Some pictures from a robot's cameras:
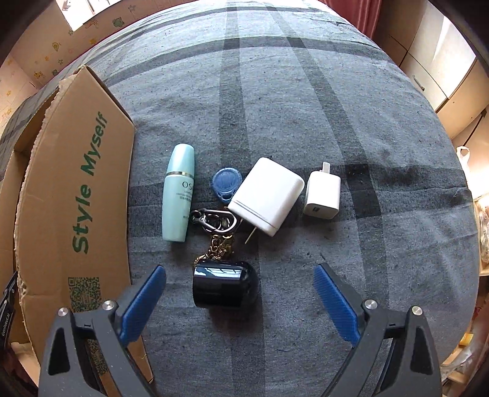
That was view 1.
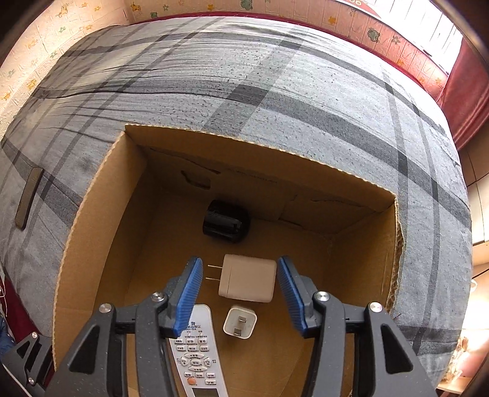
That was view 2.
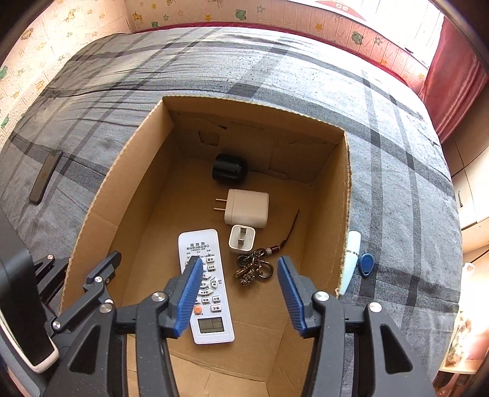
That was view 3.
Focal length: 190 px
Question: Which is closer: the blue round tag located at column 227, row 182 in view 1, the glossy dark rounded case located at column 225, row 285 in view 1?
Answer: the glossy dark rounded case

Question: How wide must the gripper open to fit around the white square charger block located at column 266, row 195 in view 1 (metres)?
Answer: 0.041 m

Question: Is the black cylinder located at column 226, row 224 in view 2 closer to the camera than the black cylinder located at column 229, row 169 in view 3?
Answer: yes

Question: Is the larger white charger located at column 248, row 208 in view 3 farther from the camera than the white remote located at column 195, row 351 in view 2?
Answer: yes

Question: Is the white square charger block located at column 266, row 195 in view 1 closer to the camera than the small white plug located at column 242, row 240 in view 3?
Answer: yes

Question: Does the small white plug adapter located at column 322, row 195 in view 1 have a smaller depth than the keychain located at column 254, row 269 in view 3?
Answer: yes

